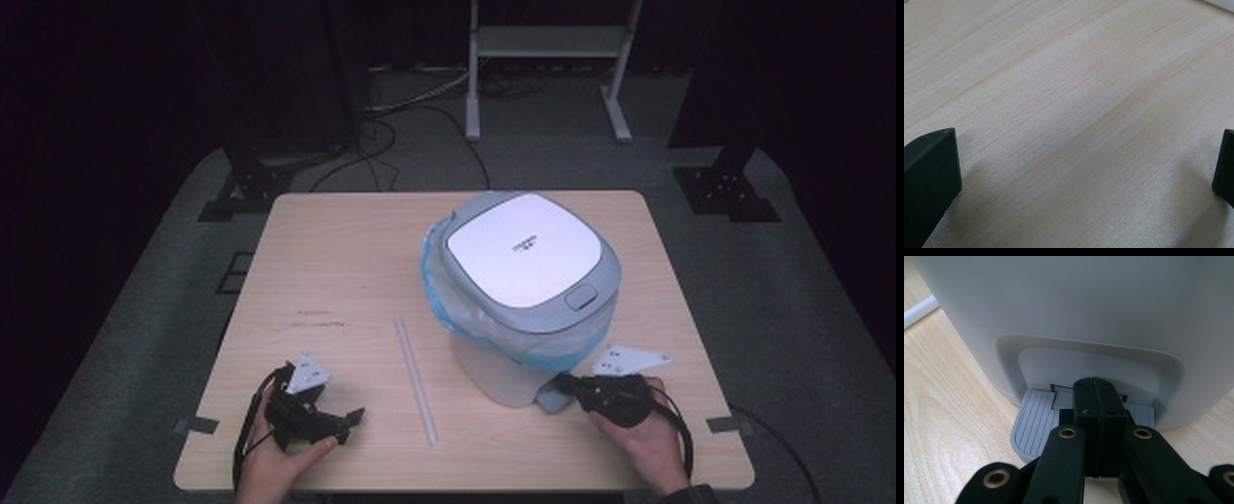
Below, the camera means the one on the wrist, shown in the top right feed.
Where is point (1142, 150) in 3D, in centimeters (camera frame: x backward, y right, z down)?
(-10.5, 2.9, 1.0)

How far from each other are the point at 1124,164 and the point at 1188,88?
4.8 cm

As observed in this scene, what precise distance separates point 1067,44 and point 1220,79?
72mm

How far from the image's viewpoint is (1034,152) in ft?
0.337

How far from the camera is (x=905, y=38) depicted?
0.416ft

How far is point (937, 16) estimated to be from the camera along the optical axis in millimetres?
134

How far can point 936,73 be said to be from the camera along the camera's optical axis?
118mm

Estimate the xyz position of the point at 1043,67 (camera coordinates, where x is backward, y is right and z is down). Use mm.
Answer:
(-121, -12, -26)

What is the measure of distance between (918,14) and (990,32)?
4.1 cm

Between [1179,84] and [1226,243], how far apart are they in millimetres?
65

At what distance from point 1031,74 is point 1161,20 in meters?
0.075

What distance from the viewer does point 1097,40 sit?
12.9 centimetres

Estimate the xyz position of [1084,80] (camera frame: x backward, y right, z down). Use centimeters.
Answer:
(-11.8, 0.7, -2.0)

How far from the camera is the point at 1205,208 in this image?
95mm

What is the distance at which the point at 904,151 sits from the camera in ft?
0.219

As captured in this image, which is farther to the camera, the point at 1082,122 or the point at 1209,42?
the point at 1209,42

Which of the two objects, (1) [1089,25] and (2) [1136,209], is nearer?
(2) [1136,209]

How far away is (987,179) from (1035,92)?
0.042 meters

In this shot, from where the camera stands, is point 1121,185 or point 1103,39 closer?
point 1121,185

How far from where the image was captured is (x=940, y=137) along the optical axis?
0.074 meters

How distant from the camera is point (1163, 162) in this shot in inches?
4.03
